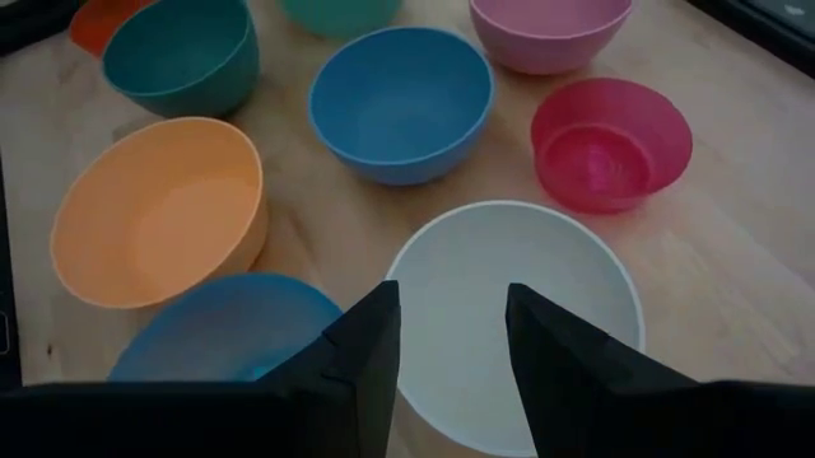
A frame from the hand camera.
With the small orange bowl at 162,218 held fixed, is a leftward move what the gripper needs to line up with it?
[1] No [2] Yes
2
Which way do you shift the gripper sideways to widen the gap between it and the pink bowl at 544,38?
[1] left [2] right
1
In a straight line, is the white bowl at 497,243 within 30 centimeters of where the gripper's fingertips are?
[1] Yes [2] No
1
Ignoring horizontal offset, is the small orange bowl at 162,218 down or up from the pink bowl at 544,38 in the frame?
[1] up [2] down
2
